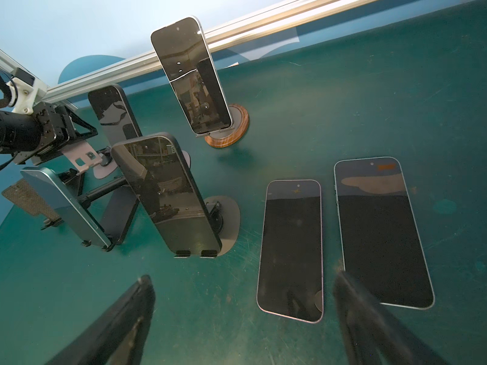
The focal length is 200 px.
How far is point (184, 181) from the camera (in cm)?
19.4
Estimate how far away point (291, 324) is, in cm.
21.4
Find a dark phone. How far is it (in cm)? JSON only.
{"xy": [149, 158], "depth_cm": 18.8}
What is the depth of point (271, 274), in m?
0.240
